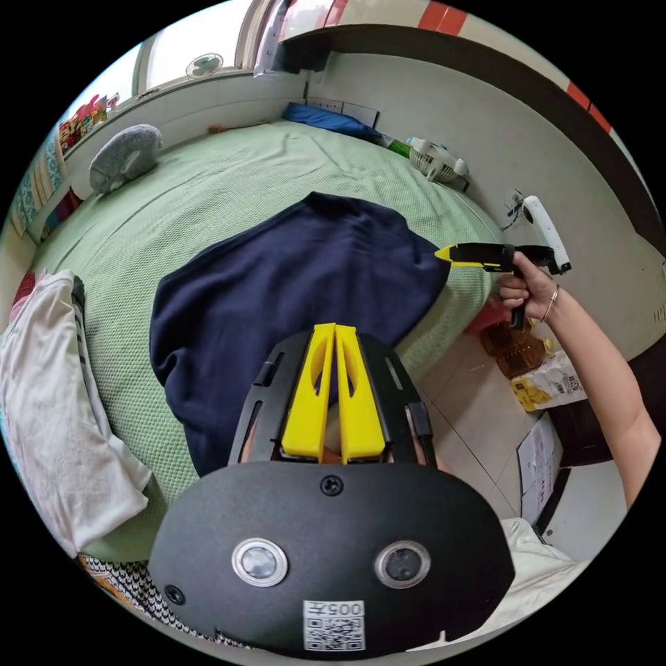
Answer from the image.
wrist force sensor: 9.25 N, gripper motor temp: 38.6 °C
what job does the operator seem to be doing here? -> folding or arranging clothes
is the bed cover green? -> yes, light green
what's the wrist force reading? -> 9.25 N
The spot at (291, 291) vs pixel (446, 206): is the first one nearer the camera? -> Yes.
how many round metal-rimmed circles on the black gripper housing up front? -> two
